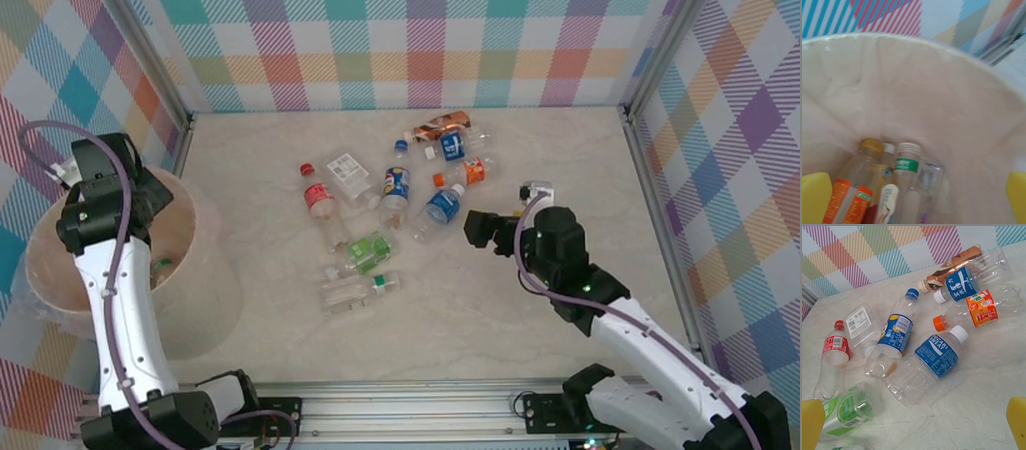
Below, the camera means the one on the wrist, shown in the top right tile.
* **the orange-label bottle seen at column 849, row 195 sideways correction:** left by 96 millimetres
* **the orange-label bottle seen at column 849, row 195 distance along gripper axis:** 113 millimetres
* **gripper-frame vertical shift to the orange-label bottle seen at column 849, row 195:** down by 148 millimetres
